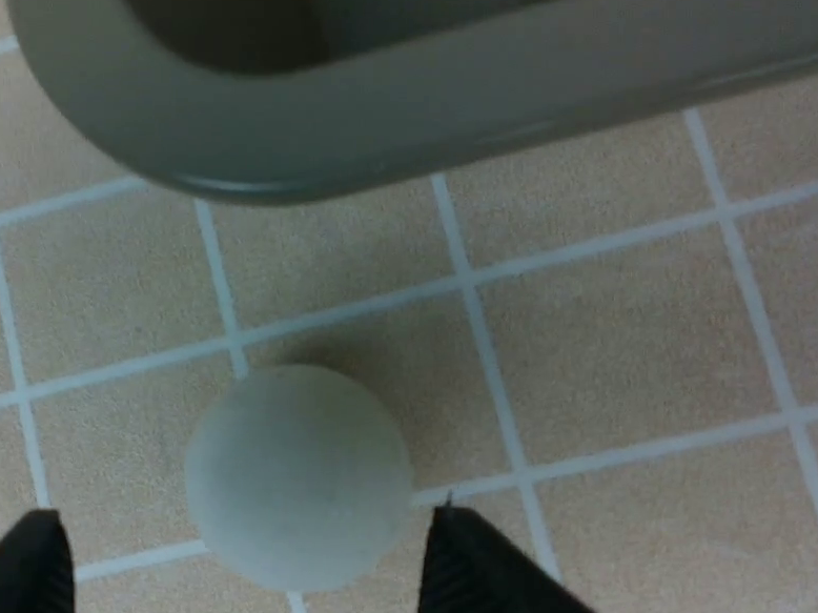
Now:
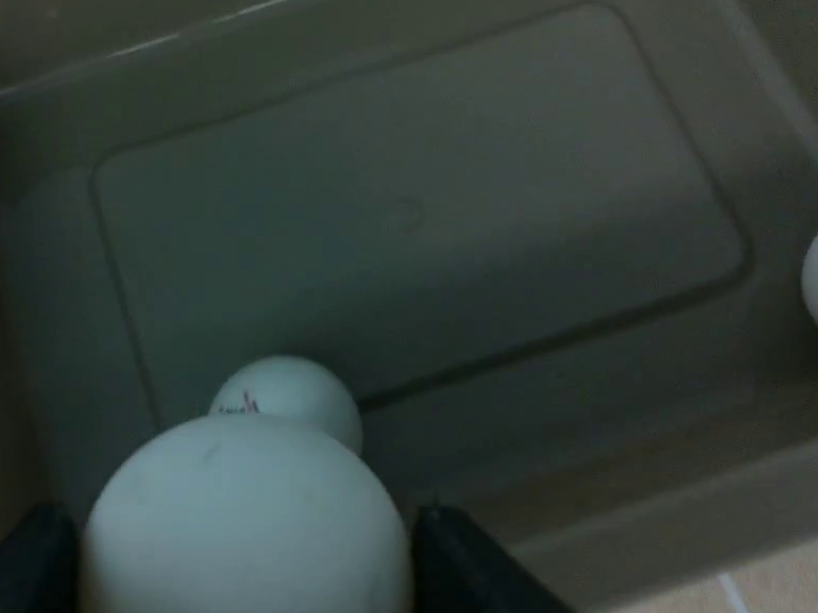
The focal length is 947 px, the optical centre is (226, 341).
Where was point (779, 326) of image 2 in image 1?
out of view
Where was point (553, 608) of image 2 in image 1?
on the gripper
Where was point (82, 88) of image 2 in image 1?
out of view
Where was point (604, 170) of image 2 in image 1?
out of view
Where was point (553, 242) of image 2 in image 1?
out of view
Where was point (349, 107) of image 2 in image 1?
out of view
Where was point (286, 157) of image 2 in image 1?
out of view
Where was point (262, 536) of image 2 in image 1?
moved
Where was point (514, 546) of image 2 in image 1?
on the gripper
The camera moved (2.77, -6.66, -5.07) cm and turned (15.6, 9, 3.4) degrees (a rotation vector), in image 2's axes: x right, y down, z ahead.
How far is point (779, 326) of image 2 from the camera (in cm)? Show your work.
Same point in image 1: out of view, so can't triangulate
Depth by eye ~ 26.4 cm
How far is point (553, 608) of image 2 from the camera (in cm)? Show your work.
Same point in image 1: it moves with the camera, so can't triangulate
Depth by eye ~ 9.0 cm
